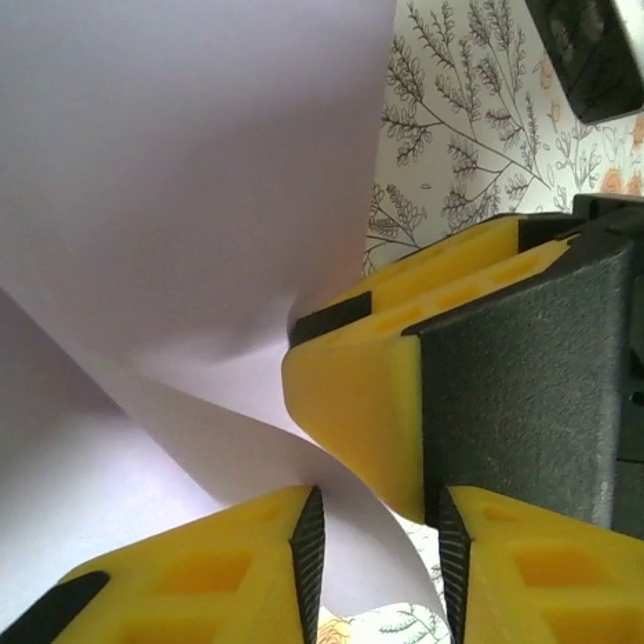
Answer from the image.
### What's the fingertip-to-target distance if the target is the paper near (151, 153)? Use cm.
7.8 centimeters

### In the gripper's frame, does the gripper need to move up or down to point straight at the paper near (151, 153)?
up

